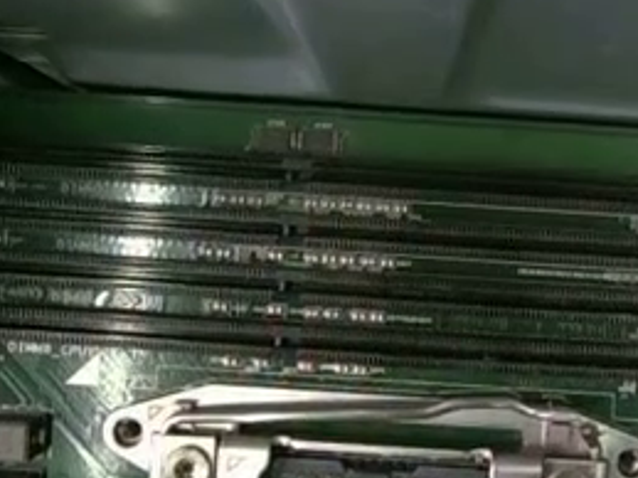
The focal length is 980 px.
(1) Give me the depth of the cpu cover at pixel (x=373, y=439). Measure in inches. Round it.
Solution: 7 in
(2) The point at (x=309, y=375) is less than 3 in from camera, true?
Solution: no
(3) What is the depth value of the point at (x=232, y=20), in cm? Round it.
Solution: 14 cm
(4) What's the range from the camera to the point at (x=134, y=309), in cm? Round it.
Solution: 19 cm
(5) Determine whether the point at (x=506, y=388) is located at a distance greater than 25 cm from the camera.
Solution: no
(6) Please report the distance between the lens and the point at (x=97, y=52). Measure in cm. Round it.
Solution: 17 cm
